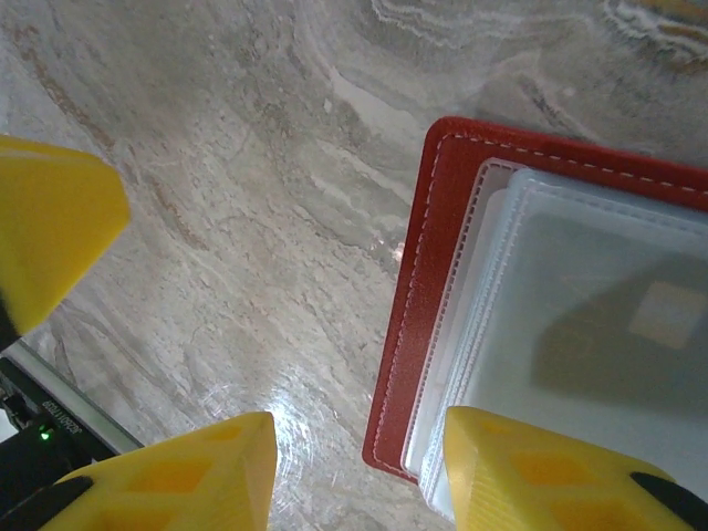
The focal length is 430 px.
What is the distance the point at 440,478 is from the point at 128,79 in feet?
0.509

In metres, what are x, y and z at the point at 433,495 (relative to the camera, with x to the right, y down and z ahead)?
(0.021, 0.063, 0.118)

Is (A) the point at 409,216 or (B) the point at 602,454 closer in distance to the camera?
(B) the point at 602,454

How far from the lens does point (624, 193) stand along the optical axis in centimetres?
7.3

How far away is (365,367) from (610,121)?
0.090 metres

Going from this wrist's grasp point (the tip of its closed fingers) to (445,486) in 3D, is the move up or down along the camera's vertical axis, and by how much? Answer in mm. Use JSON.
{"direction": "down", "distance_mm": 23}

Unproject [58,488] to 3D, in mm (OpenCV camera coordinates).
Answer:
(-43, 32, 62)

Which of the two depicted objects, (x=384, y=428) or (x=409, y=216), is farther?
(x=384, y=428)

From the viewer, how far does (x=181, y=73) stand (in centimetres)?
12.7

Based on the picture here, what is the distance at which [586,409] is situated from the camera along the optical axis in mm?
86

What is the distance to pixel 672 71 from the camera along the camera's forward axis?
69 millimetres

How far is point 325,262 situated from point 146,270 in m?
0.097

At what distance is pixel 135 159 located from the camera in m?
0.155

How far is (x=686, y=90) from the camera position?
0.069 meters

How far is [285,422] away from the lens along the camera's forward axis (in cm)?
16.7

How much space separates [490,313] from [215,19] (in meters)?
0.102

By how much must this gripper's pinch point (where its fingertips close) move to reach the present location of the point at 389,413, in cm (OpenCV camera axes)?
(0.9, 0.6, 2.9)

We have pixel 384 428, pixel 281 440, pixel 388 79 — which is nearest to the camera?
pixel 388 79

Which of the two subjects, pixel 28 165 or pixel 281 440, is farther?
pixel 281 440

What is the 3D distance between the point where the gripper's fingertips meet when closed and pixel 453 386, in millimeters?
26

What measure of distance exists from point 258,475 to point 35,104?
18.5 cm

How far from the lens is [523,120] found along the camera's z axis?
3.26 inches

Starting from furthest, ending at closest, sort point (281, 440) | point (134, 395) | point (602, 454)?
point (134, 395)
point (281, 440)
point (602, 454)

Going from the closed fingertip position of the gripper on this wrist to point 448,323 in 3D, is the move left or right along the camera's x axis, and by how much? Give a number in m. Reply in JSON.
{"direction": "right", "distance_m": 0.021}

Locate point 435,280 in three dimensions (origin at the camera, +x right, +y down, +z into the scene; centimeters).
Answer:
(1.8, 0.3, 9.9)

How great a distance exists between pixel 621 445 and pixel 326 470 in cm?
11.0

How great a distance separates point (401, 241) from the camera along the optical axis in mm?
108
